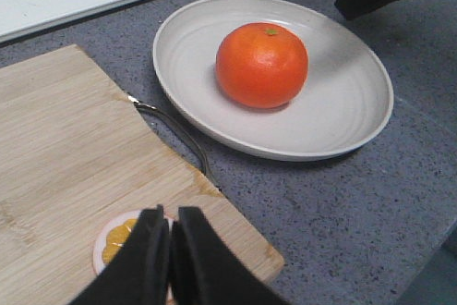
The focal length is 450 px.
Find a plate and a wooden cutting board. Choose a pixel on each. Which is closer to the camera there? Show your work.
Plate: at (342, 108), depth ≈ 38.7 cm
Wooden cutting board: at (4, 168), depth ≈ 28.7 cm
Comparison: 28.7 < 38.7
Answer: wooden cutting board
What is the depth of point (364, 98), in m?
0.389
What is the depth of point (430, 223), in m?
0.319
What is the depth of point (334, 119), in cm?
37.7
